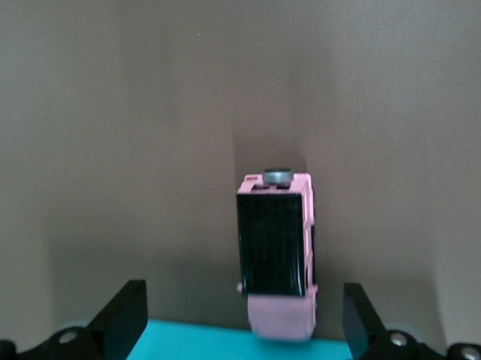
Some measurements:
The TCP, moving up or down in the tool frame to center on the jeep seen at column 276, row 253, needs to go 1.1 centimeters up.
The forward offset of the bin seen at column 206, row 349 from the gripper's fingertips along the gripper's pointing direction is 5.7 centimeters.
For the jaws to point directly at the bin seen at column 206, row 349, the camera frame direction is down.
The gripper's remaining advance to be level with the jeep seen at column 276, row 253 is 1.9 centimeters.
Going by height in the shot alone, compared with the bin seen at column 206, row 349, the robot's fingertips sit higher.
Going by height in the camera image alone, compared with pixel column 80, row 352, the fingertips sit higher.
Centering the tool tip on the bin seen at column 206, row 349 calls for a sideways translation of 3.2 centimeters left.
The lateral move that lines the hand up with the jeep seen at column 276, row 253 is 1.5 centimeters right.
